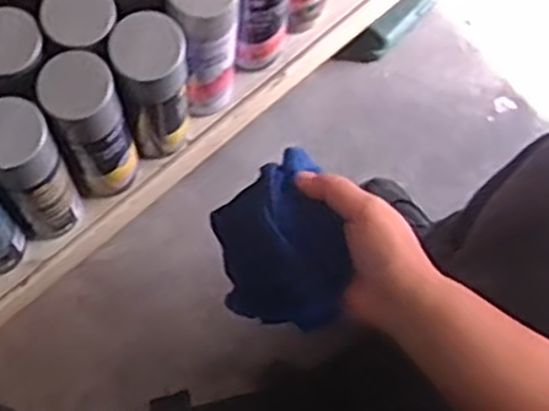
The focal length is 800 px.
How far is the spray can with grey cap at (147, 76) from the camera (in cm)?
74.6
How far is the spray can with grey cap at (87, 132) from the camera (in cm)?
74.0
